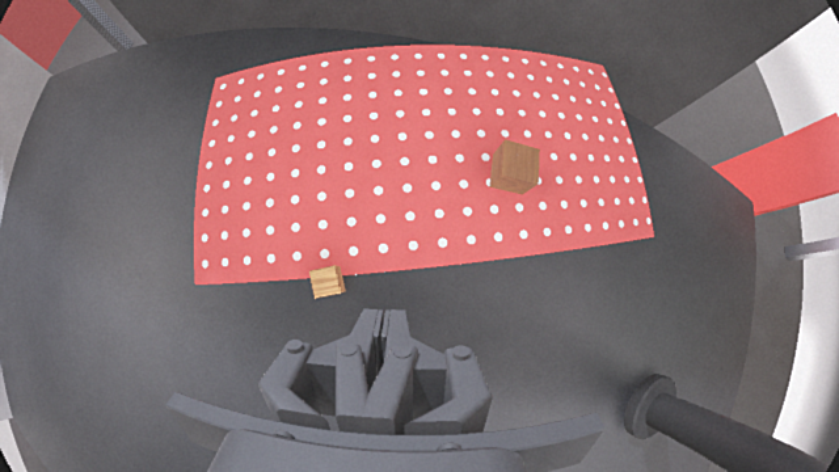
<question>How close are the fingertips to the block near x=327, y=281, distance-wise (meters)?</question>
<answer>0.147m.</answer>
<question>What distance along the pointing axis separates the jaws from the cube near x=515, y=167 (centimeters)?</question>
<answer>16.7cm.</answer>
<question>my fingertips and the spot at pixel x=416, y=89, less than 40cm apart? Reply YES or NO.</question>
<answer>YES.</answer>
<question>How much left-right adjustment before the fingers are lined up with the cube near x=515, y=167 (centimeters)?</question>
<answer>Right by 9.9cm.</answer>
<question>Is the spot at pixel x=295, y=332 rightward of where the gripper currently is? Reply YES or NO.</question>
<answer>NO.</answer>
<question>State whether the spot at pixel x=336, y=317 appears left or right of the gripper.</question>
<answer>Left.</answer>
